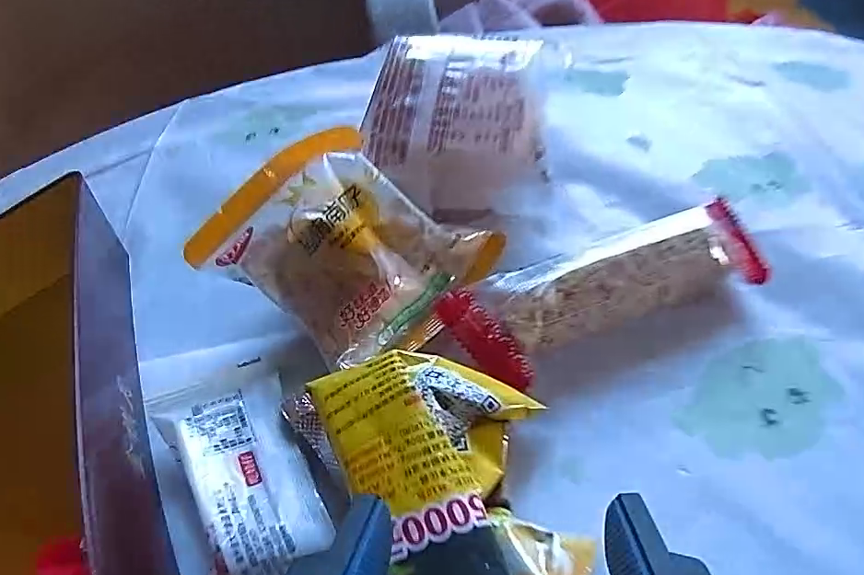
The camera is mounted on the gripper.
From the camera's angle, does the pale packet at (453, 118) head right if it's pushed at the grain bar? Yes.
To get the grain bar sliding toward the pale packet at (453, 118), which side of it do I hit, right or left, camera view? Right.
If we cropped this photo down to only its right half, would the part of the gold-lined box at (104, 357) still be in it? No.
